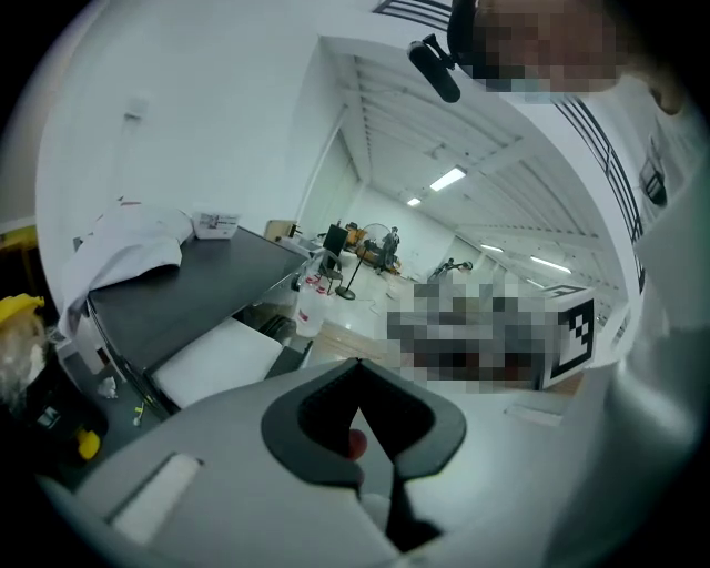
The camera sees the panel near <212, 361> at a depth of 0.6 feet.
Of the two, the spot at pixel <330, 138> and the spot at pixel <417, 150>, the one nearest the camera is the spot at pixel <330, 138>.
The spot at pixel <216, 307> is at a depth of 0.8 feet.
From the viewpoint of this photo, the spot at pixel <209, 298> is 0.8 feet away.
